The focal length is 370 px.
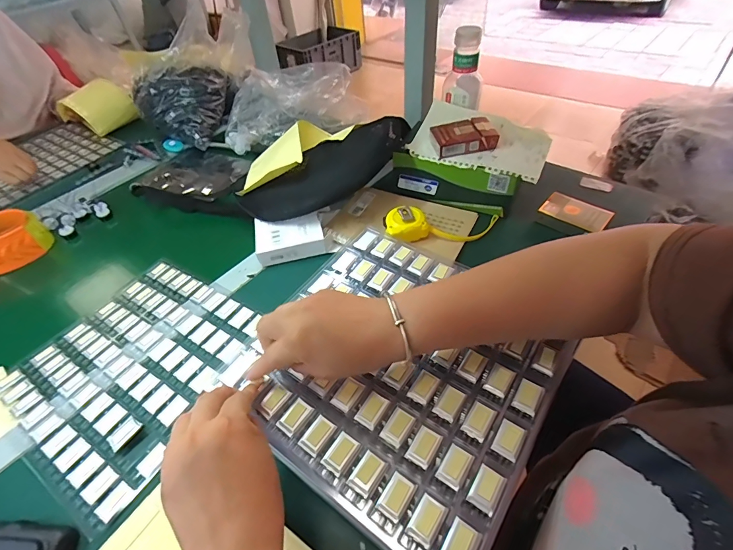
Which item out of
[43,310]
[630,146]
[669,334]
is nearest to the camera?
[669,334]

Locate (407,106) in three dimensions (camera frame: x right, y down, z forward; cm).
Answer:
(7.6, -31.4, 69.7)

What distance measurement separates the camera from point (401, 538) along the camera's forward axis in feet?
0.87

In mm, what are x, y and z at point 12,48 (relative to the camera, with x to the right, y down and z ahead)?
(-872, -557, 922)

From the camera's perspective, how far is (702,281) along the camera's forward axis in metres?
0.25

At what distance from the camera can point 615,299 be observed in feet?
0.96

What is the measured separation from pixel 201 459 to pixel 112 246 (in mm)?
571

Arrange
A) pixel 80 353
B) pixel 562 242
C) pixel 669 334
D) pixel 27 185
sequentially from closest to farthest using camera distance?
pixel 669 334 < pixel 562 242 < pixel 80 353 < pixel 27 185

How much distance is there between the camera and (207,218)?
65.5cm

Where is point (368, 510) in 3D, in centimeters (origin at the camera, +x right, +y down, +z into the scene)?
(0.2, 17.4, 27.8)

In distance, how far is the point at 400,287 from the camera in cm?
41.7

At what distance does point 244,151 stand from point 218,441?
0.65m

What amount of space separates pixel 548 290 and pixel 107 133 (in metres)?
0.97

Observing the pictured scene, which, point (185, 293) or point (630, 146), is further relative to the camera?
point (630, 146)

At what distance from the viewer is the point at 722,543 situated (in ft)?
0.66

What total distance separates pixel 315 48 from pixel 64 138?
6.884 ft

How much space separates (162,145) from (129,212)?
0.20 meters

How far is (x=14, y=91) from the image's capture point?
92.7cm

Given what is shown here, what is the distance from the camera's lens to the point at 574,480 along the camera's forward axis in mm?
283

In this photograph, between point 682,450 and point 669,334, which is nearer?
point 682,450

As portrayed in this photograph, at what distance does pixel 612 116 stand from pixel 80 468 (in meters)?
2.52

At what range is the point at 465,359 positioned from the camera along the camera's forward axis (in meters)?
0.35

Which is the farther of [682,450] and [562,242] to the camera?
[562,242]
